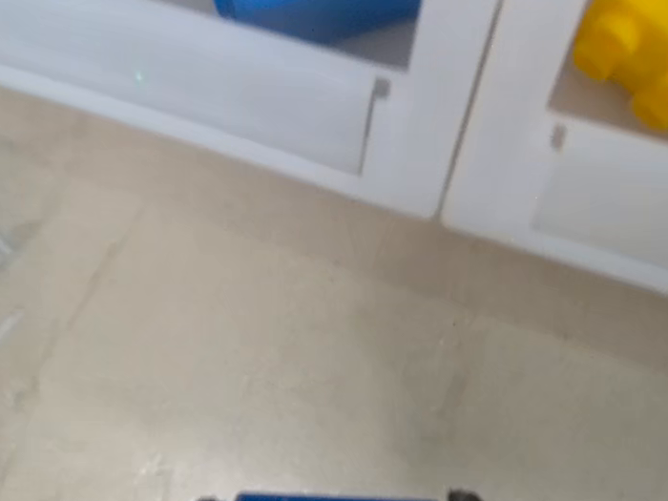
(1) How far is the surface at (118, 482) from where the picture was taken? (in inches)
Solution: 6.5 inches
(2) Guess how far the blue bin at pixel (143, 59) is from the lens. (in inches)
Solution: 4.8 inches
(3) please estimate depth for the surface at (184, 217)
(in inches)
Solution: 6.4 inches
(4) How far off is the blue bin at pixel (143, 59) from the surface at (184, 217)? (in inches)
Solution: 1.9 inches
(5) Camera distance of the surface at (271, 293)? (in inches)
Solution: 6.3 inches
(6) Which has the lower depth value, the surface at (564, 141) or the surface at (234, 200)?
Solution: The surface at (564, 141)
(7) What's the distance from my viewpoint to the surface at (657, 101)? (in inches)
Solution: 5.0 inches
